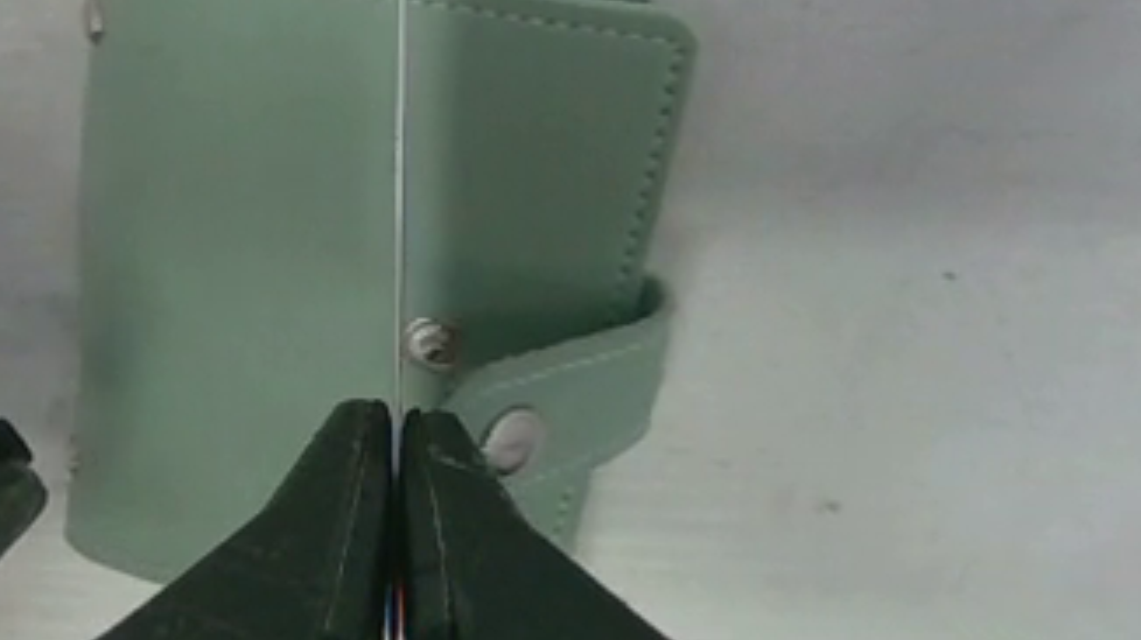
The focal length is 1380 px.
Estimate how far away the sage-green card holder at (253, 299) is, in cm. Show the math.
Actual span ≈ 8.2 cm
Edges: (82, 233), (644, 265)
Span in pixels = sqrt((644 - 82)^2 + (265 - 233)^2) = 563 px
Depth = focal length * actual span / span in pixels = 1380 * 8.2 / 563 = 20.1 cm
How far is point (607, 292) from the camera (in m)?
0.190
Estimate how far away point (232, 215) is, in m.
0.195
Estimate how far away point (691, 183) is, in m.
0.192
